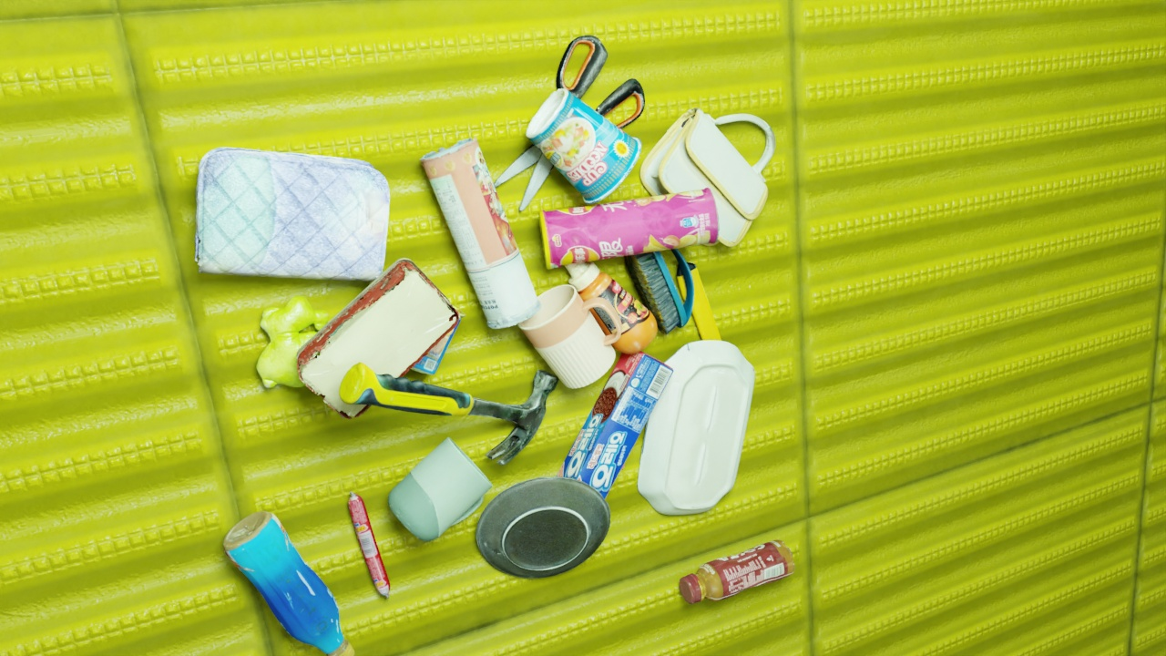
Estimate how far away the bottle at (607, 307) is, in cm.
106.9
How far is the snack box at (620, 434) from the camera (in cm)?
111.0
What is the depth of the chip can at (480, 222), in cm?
97.8
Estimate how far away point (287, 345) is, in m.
0.925
